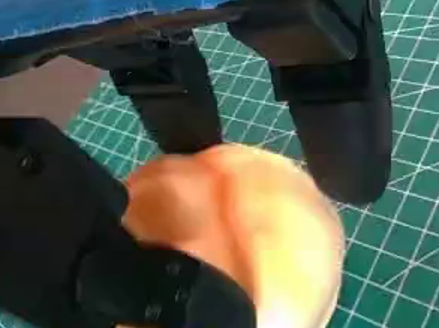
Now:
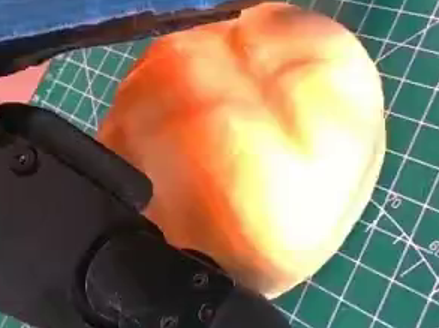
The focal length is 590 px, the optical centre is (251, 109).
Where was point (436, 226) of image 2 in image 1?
out of view
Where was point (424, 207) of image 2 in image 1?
out of view
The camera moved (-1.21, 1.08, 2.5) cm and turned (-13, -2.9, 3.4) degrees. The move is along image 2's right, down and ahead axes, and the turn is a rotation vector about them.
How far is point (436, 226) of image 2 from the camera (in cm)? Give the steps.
In image 1: out of view, so can't triangulate
Estimated depth ~ 14.0 cm
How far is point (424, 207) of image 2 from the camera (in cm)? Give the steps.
In image 1: out of view, so can't triangulate
Estimated depth ~ 14.3 cm
